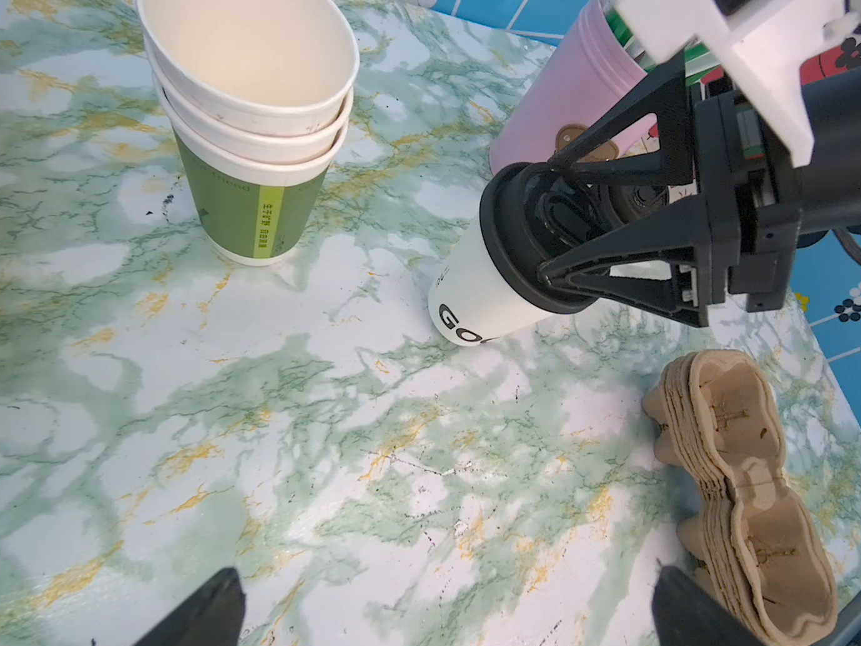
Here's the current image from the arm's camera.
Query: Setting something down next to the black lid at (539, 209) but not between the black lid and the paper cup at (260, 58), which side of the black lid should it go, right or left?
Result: Right.
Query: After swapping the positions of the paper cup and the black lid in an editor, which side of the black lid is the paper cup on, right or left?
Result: Right.
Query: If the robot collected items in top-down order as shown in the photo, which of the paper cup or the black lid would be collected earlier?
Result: The paper cup.
